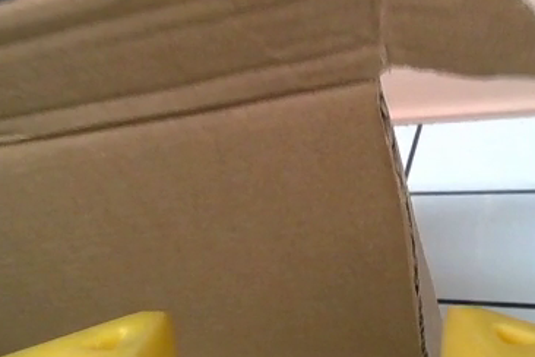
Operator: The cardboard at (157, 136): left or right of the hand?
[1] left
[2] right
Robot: 1
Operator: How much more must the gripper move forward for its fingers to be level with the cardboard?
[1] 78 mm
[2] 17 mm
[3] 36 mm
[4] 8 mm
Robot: 1
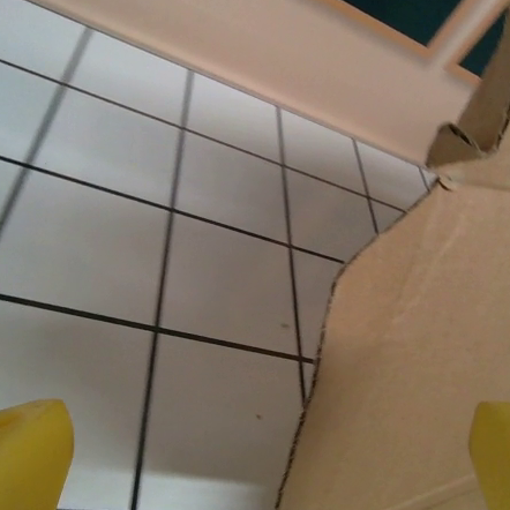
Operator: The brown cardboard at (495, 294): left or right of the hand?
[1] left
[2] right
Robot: 2
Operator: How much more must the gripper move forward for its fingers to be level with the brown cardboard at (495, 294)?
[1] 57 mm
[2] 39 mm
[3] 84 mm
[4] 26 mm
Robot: 3
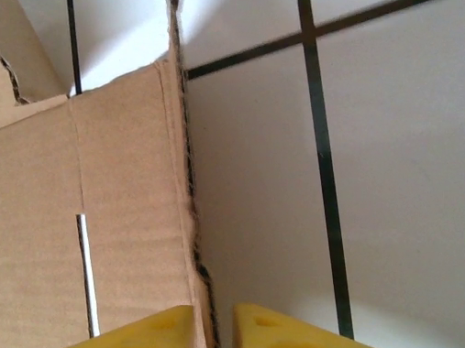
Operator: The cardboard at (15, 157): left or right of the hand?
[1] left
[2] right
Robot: 1
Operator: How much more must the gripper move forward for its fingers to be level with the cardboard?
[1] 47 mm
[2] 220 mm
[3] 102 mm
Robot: 3
